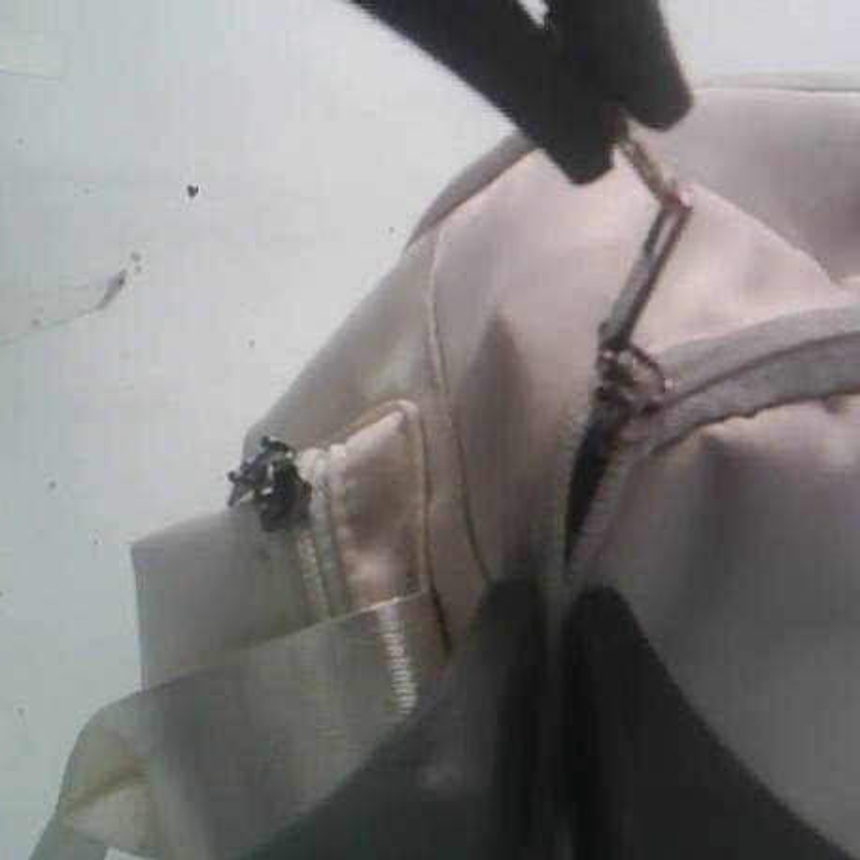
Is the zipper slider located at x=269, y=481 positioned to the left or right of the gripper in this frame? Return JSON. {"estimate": "left"}
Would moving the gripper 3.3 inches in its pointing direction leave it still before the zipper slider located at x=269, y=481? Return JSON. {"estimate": false}
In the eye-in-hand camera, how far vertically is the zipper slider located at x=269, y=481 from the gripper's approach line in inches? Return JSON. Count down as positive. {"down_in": -0.3}
